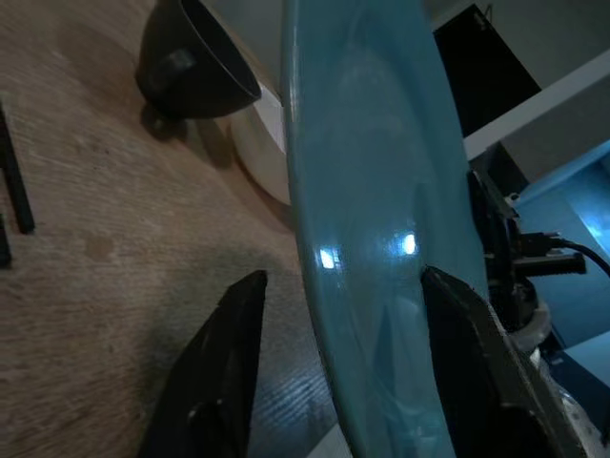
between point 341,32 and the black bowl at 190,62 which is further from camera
the black bowl at 190,62
